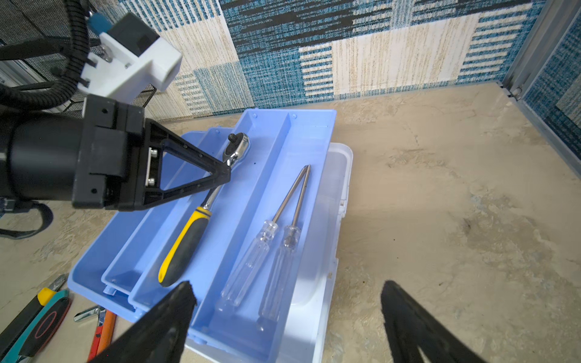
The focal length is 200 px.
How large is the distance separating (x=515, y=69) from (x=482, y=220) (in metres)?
0.343

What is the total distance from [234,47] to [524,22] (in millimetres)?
539

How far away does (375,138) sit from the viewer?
376 millimetres

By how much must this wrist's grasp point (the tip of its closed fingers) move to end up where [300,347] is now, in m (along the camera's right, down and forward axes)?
(0.015, 0.118, 0.124)

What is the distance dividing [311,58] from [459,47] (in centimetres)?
28.4

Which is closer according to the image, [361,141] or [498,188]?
[498,188]

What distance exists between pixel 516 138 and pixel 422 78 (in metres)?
0.204

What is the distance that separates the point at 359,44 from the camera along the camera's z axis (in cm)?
41.7

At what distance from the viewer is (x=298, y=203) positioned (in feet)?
0.622

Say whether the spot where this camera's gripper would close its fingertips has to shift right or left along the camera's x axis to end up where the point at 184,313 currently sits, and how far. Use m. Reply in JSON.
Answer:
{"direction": "left", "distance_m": 0.043}

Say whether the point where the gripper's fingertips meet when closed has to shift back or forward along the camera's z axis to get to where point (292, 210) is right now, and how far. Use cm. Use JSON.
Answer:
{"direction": "forward", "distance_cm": 9.7}

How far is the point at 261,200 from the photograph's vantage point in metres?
0.211

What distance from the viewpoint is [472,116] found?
0.356m

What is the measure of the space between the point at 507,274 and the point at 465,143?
7.45 inches

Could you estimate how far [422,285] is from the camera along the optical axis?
0.230m

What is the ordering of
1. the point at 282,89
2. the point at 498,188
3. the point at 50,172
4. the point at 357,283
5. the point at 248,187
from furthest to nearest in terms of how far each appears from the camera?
the point at 282,89, the point at 498,188, the point at 357,283, the point at 248,187, the point at 50,172

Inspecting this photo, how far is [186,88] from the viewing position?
54.7 cm

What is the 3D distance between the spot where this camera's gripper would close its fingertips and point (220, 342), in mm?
72

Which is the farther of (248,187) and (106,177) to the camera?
(248,187)

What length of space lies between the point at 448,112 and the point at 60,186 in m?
0.516

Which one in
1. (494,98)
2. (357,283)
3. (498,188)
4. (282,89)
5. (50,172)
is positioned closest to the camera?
(50,172)

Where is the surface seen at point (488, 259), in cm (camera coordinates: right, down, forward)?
(22.7, 8.5, 23.1)

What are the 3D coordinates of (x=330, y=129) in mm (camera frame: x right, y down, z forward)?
(49, -52, 229)

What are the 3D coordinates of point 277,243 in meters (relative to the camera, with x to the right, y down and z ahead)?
(-0.009, 0.051, 0.173)

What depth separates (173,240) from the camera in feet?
0.628

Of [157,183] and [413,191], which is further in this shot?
[413,191]

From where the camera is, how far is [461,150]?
32.2cm
